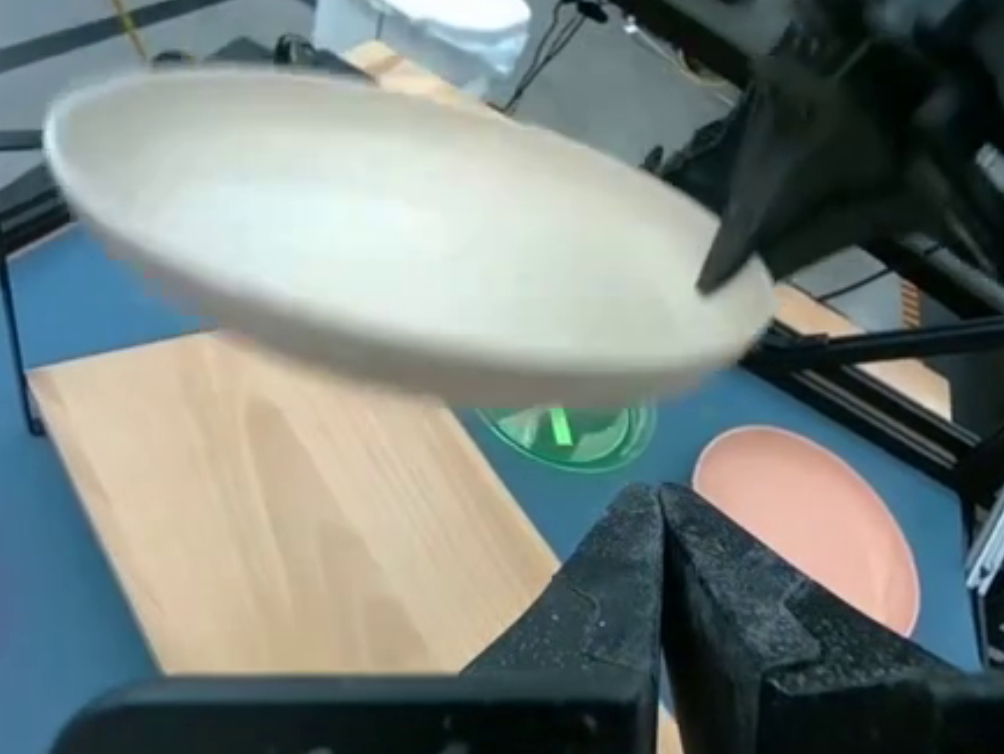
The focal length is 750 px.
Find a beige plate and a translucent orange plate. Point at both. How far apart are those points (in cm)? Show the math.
Beige plate: pixel (427, 244), depth ≈ 22.1 cm
Translucent orange plate: pixel (770, 476), depth ≈ 59.9 cm
Difference in the image plane ≈ 22.0 cm
Depth difference = 59.9 - 22.1 = 37.8 cm
Total distance = √(difference in the image plane² + depth difference²) = √(22.0² + 37.8²) = 43.7 cm
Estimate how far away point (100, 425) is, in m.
0.370
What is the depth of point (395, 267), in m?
0.202
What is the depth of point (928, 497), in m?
0.680
